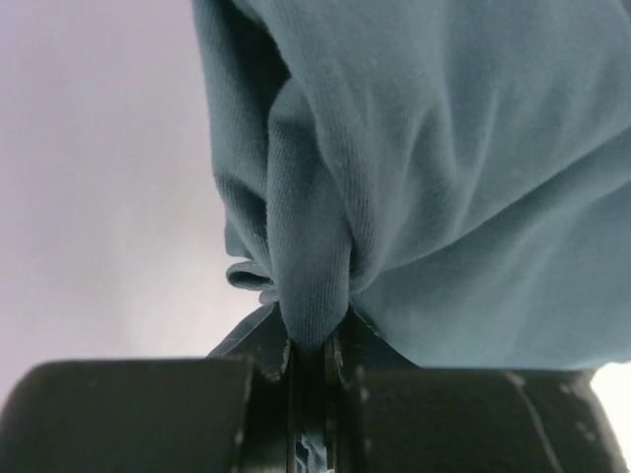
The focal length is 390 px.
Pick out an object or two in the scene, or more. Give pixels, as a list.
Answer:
- slate-blue t-shirt (444,148)

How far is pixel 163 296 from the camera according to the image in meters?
0.236

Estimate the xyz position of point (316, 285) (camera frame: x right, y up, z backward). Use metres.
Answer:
(-0.001, -0.011, -0.091)

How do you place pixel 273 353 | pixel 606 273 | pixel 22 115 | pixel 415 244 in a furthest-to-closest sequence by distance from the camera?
pixel 606 273, pixel 22 115, pixel 415 244, pixel 273 353

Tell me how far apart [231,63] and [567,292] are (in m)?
0.173

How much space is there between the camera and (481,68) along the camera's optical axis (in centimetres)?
11.3

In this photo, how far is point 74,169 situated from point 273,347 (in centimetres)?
14.3

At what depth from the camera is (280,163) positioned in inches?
3.48

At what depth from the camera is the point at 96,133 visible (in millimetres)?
174

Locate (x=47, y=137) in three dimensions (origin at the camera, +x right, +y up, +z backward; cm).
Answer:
(-11.3, 4.2, -15.8)

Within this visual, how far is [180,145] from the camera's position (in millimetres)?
216

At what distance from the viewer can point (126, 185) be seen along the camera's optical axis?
0.639 feet

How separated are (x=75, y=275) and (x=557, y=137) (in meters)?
0.212

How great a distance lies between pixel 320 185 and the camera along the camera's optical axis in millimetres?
91

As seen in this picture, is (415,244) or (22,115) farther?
(22,115)

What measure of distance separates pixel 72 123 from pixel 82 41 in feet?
0.111

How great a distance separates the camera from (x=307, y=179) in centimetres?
9.0

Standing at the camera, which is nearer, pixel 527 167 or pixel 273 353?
pixel 273 353
